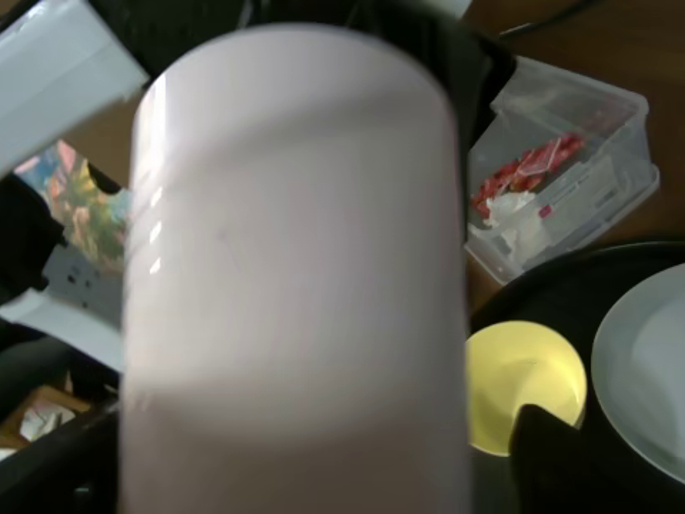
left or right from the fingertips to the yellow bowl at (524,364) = right
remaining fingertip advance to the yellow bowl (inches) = 11.1
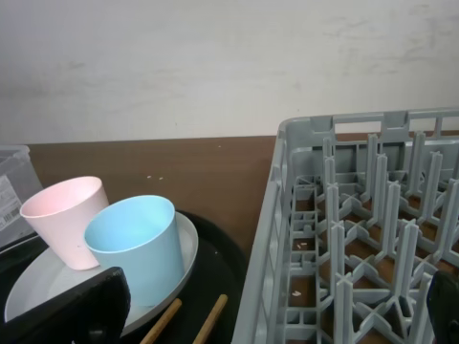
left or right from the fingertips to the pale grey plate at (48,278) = left
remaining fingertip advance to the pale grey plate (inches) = 7.3
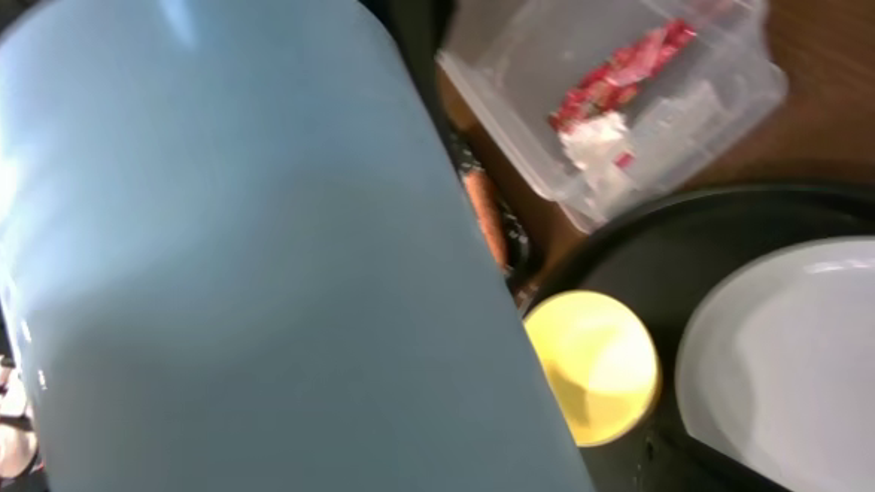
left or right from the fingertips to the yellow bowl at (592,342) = right
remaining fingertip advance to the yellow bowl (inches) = 11.2
